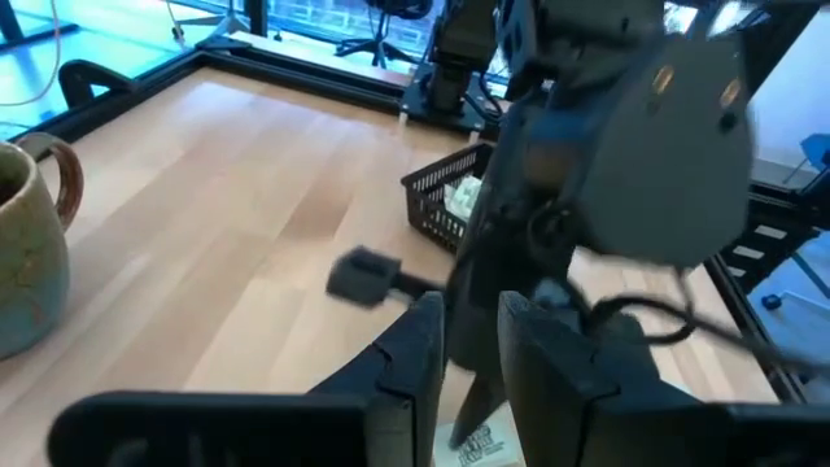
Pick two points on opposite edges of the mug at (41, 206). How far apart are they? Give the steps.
Actual size ≈ 13.3 cm
Edge pixels: (41, 134), (41, 337)
Apparent size = 337 − 134 = 203 px
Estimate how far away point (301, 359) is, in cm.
30.1
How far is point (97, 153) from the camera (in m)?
0.43
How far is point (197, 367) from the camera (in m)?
0.28
